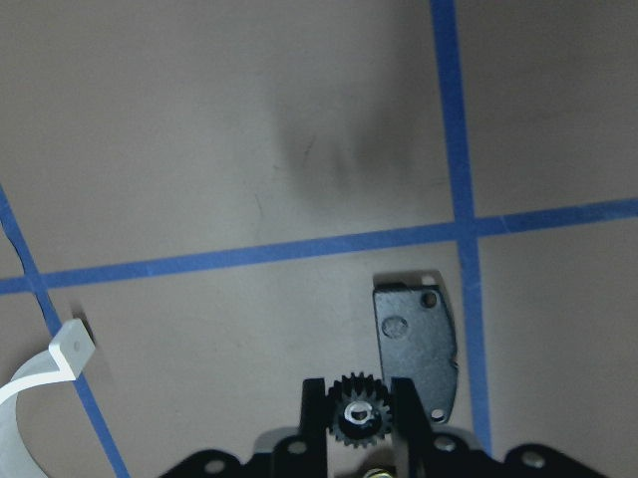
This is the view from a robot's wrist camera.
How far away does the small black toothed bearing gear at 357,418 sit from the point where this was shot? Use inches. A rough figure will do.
Its depth is about 6 inches.
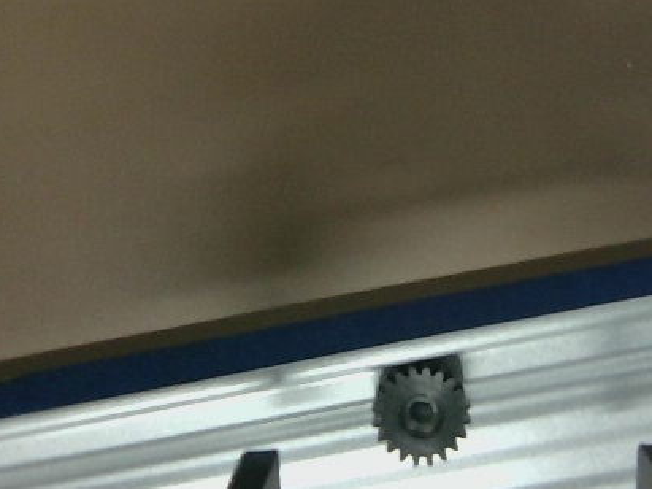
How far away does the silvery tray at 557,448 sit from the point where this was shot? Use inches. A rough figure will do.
Its depth is about 7 inches.
